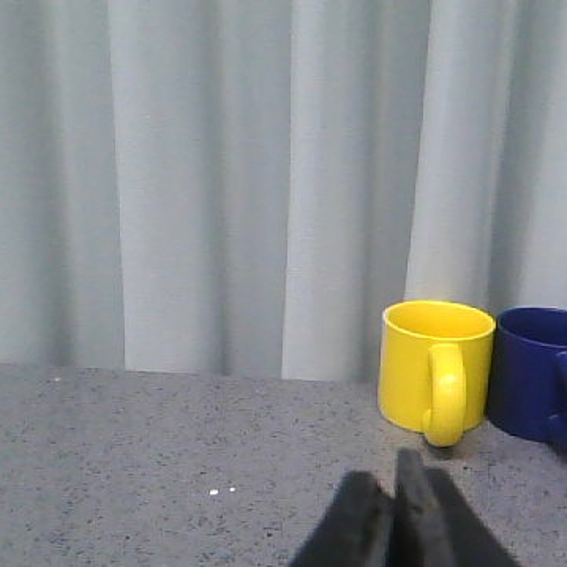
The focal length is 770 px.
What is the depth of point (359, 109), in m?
0.608
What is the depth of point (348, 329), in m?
0.674
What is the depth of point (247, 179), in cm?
64.8
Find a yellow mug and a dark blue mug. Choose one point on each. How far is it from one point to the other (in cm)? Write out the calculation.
Yellow mug: pixel (438, 340), depth ≈ 57.2 cm
Dark blue mug: pixel (550, 351), depth ≈ 57.0 cm
Gap across the image ≈ 8.3 cm
Depth gap = 57.2 − 57.0 = 0.2 cm
Straight-line distance = √(gap across the image² + depth gap²) = √(8.3² + 0.2²) = 8.3 cm
